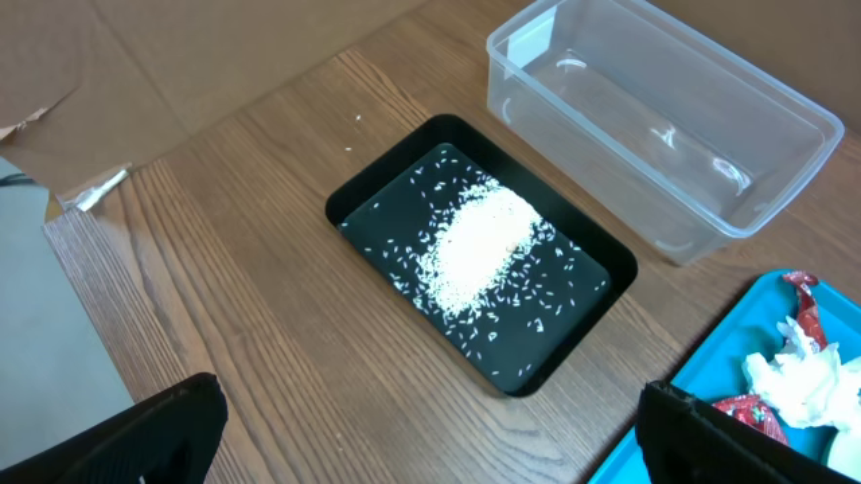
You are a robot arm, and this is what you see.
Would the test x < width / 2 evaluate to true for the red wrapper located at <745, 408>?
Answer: no
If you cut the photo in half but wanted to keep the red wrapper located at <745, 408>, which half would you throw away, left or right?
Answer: left
